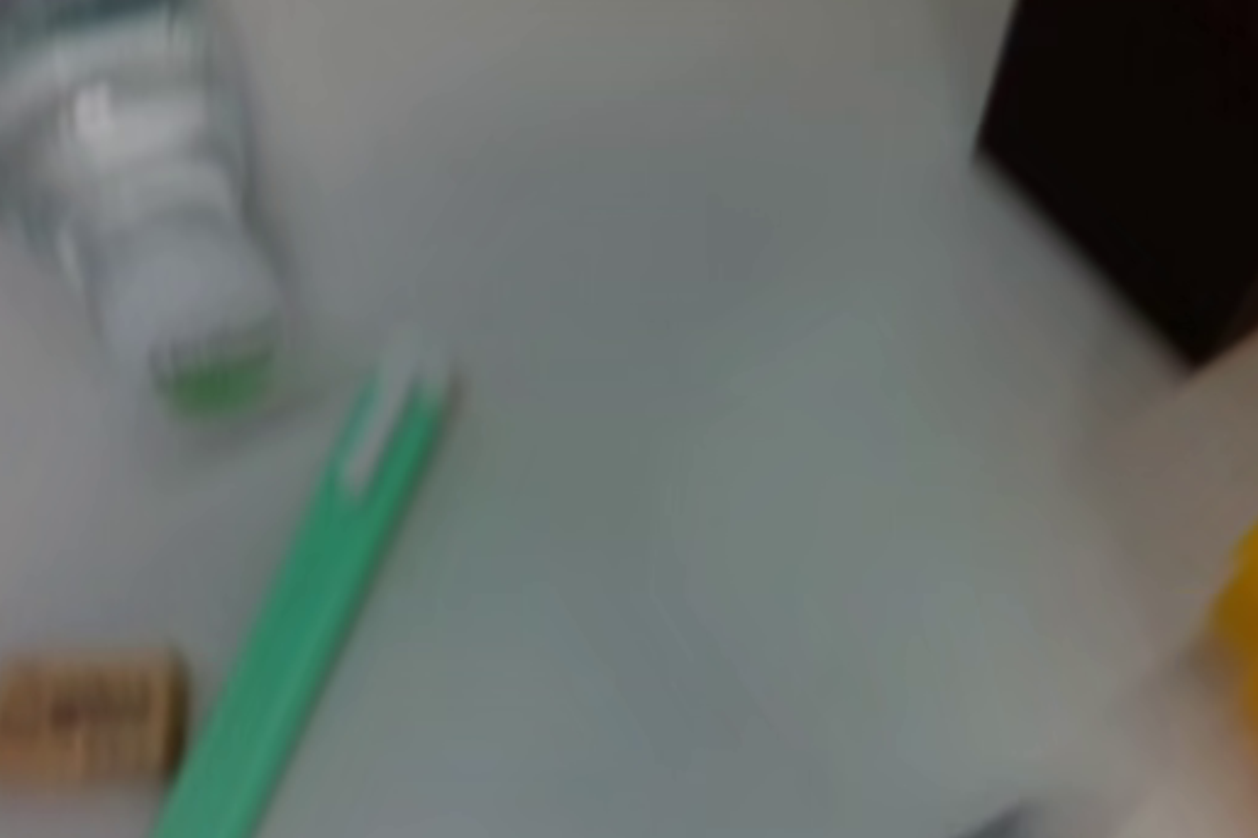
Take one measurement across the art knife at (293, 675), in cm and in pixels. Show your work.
True span ≈ 1.7 cm
Endpoints: (240, 650), (324, 690)
Span in pixels = sqrt((324 - 240)^2 + (690 - 650)^2) = 93 px
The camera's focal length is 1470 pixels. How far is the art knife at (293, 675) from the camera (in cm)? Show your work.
Depth = focal length * true span / span in pixels = 1470 * 1.7 / 93 = 26.9 cm
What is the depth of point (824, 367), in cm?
31.6
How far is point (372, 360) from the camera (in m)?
0.313
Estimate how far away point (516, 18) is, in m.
0.348
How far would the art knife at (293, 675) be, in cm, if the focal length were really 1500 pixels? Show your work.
Depth = focal length * true span / span in pixels = 1500 * 1.7 / 93 = 27.4 cm
